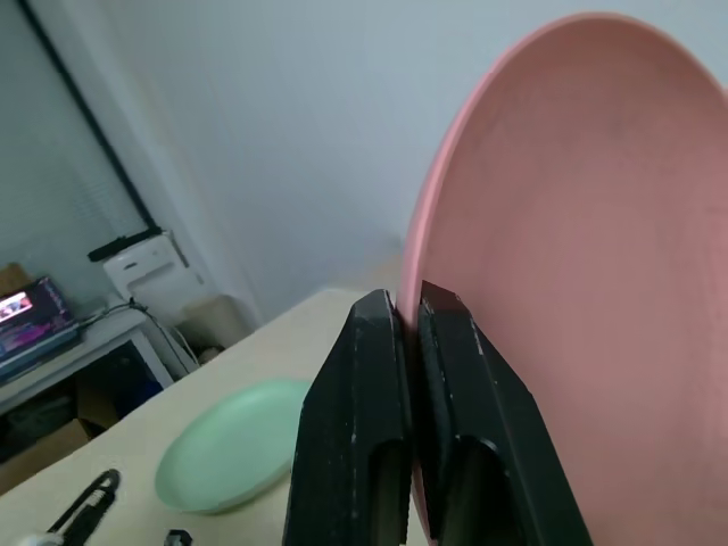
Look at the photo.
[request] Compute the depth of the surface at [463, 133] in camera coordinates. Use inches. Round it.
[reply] ~4 in
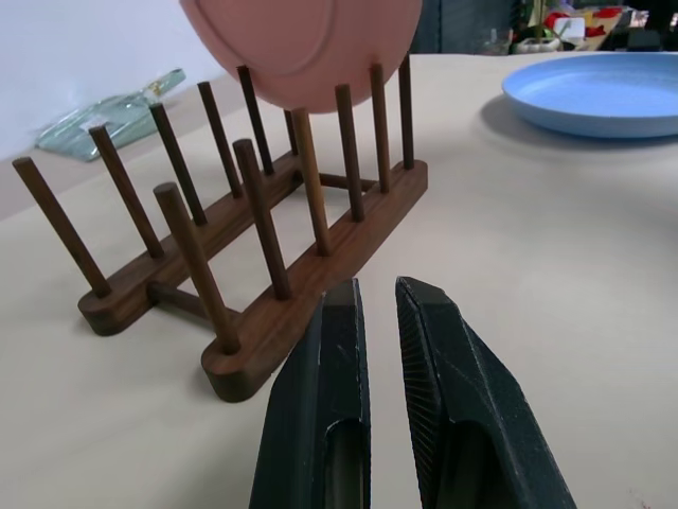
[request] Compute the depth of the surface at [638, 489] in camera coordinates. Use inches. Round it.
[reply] ~5 in
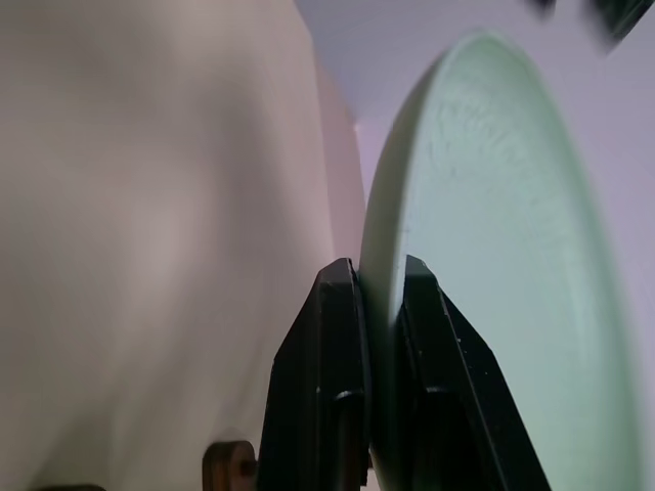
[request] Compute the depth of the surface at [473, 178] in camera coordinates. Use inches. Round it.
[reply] ~6 in
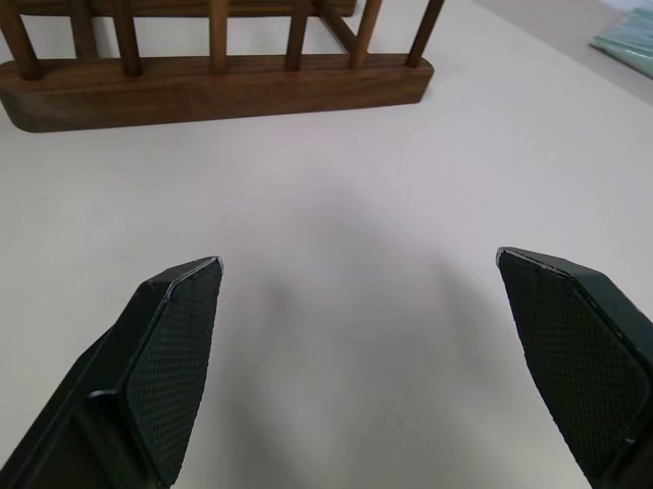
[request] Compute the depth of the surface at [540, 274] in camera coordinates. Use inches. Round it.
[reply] ~3 in
